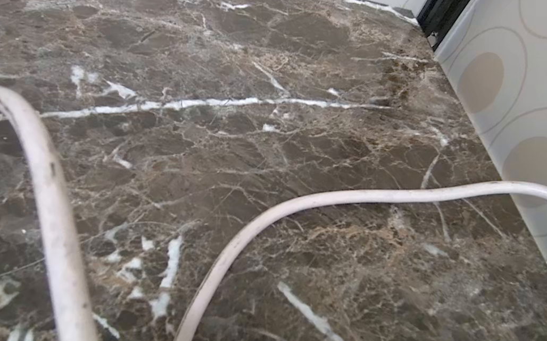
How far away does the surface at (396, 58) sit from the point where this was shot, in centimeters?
34.1 cm
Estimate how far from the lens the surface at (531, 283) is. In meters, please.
0.222 m
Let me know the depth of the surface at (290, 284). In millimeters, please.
176 mm
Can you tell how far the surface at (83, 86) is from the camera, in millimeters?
217 mm
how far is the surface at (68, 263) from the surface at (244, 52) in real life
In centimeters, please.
23.4 cm
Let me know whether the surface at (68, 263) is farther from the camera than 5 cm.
yep
